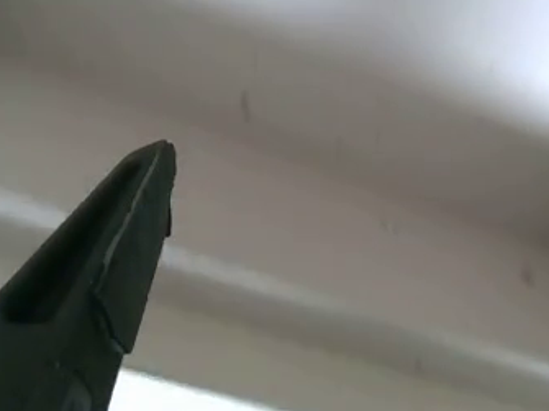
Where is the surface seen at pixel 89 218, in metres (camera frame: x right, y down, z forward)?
(-0.031, 0.002, 0.095)

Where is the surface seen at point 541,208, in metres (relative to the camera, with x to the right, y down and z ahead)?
(0.158, 0.002, 0.302)

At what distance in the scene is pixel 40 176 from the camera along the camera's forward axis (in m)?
0.193

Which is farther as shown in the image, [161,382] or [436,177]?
[436,177]

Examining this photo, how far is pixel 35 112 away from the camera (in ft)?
0.778

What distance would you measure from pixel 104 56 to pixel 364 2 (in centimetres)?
13.9

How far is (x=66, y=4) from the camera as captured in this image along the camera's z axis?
28.0cm

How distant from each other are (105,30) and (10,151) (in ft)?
0.359

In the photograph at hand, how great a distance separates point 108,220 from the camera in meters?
0.096

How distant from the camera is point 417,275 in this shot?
0.212 metres

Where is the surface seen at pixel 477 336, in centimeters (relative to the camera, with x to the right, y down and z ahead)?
(7.2, 4.7, 18.5)

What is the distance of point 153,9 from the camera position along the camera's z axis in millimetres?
278

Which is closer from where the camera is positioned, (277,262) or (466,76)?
(277,262)

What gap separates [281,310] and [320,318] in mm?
13

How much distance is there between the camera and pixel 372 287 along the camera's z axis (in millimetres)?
193

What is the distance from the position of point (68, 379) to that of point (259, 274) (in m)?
0.104

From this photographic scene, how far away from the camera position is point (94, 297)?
8.4 centimetres

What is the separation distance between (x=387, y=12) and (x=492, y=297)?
0.154 metres

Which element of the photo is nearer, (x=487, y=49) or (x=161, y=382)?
(x=161, y=382)

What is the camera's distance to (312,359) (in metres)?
0.171

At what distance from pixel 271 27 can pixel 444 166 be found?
0.408ft
